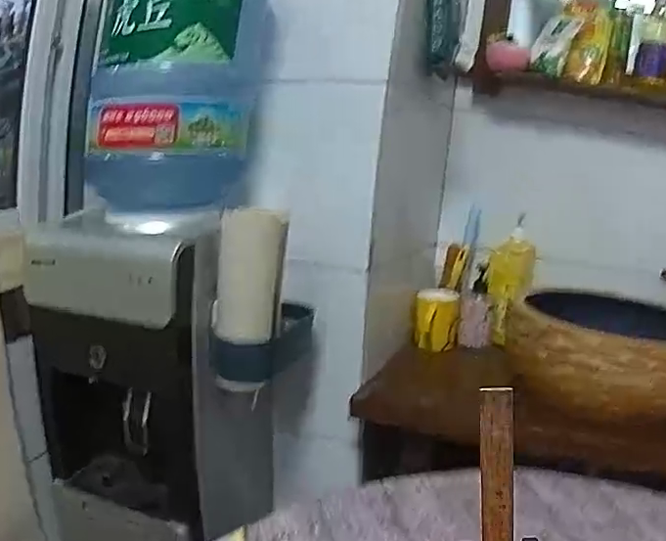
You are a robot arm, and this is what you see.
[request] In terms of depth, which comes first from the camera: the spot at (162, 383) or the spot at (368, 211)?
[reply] The spot at (162, 383).
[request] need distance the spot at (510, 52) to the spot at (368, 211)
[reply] 0.468 m.
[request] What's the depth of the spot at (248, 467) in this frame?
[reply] 0.970 m.
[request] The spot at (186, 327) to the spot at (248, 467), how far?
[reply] 0.325 m.
